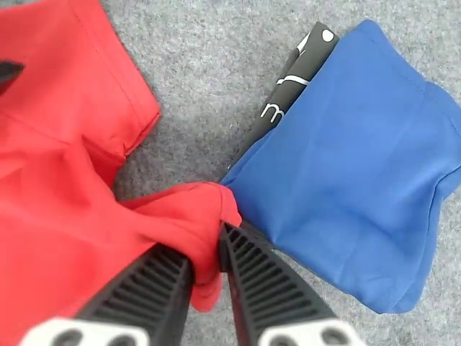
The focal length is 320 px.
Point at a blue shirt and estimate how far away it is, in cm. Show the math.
Pixel: (360, 166)
Edge pixels: (292, 106), (437, 229)
Size in pixels = √((437 − 292)² + (229 − 106)²) = 190 px
True size ≈ 13.3 cm
Distance = focal length × true size / size in pixels = 320 × 13.3 / 190 = 22.4 cm
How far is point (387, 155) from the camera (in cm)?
23.6
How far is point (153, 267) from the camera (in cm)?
10.4
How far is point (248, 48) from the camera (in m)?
0.255
